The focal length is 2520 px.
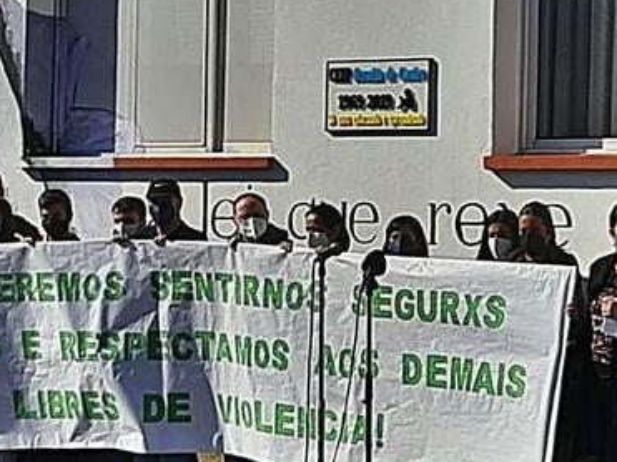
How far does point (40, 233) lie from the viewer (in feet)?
48.7

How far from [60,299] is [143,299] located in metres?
0.55

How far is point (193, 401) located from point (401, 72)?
2600 millimetres

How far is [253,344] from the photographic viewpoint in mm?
12812

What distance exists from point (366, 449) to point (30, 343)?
131 inches

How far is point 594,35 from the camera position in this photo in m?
14.4

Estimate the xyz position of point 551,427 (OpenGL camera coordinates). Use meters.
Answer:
(1.16, -0.94, -12.04)

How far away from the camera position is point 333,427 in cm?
1269

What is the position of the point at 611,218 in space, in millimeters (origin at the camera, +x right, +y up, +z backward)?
(1559, 64, -13018)

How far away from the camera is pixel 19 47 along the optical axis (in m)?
16.3

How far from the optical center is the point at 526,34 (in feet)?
47.6

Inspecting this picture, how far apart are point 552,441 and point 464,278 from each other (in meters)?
0.92

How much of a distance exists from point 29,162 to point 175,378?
3358 millimetres

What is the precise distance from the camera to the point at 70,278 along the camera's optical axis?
533 inches

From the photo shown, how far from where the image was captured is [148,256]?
13.2 metres

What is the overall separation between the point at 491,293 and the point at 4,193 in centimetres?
471

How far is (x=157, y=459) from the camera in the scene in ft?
44.9

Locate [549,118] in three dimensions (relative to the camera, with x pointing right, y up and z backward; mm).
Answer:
(1391, 648, -14566)
